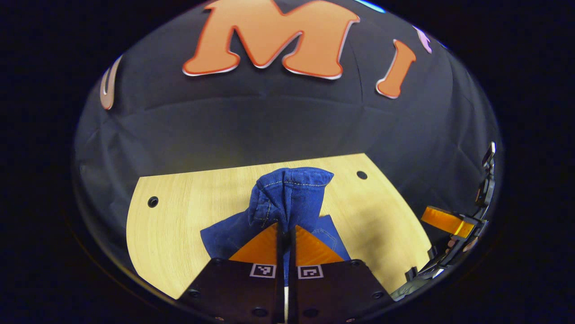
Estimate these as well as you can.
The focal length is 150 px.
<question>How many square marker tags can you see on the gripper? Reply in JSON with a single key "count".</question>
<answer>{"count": 2}</answer>
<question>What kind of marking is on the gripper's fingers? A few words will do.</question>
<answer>Black-and-white square marker tags</answer>
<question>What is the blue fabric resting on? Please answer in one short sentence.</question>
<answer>It is resting on a light wood-grain table.</answer>
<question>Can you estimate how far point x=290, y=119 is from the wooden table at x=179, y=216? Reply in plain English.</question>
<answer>Somewhere around 56.0 cm.</answer>
